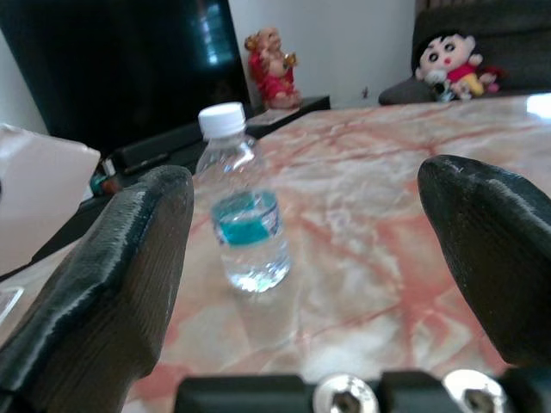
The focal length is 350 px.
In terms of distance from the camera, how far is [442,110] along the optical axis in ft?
2.14

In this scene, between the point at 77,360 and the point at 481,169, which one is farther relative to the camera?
the point at 481,169

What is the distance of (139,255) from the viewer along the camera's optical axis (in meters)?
0.06

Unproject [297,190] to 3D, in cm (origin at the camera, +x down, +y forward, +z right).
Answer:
(-1.5, 44.1, 3.0)

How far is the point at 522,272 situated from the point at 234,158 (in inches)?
7.61

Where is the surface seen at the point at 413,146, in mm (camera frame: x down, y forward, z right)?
(-80, 501, 201)

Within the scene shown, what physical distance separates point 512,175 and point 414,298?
18.1 centimetres

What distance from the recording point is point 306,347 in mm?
215

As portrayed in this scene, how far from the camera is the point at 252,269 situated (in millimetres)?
262

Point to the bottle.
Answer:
(245, 226)

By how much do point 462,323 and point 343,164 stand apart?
0.31 meters

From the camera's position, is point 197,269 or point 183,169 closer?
point 183,169

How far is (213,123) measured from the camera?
0.23 meters

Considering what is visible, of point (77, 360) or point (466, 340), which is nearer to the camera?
point (77, 360)

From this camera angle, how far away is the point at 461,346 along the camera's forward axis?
195 mm

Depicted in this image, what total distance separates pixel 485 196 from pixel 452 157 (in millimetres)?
22

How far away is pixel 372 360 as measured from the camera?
198 mm

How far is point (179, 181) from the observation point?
0.09 meters
